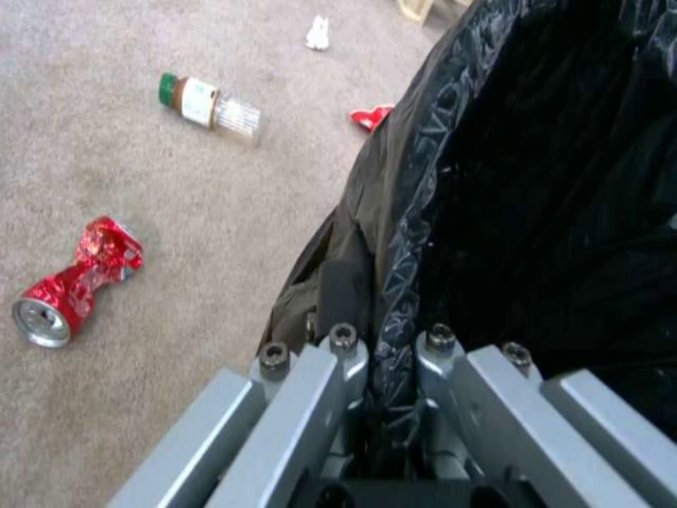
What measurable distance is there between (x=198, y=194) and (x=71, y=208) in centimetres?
15.8

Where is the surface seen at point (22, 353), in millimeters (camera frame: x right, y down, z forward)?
(-325, 77, 354)

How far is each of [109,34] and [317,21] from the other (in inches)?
17.67

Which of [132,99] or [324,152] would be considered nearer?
[132,99]

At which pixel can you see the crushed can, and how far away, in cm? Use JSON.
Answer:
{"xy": [74, 283], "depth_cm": 36.6}

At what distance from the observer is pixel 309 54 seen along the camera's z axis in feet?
2.800

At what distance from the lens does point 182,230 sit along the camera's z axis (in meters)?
0.489

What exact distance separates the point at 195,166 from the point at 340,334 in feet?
1.709

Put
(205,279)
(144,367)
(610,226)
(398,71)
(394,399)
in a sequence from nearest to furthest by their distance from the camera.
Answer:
(394,399) < (610,226) < (144,367) < (205,279) < (398,71)

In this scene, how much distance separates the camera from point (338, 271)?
0.382 feet

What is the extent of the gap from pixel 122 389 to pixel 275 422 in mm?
379

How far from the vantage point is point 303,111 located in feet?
2.397

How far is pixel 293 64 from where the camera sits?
0.803 m

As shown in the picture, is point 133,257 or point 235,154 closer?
point 133,257

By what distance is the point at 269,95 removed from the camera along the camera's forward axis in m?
0.714

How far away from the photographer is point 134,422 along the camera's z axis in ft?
1.184

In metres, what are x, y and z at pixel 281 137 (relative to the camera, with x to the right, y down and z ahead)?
(-0.108, -0.168, 0.664)

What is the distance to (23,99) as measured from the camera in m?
0.494
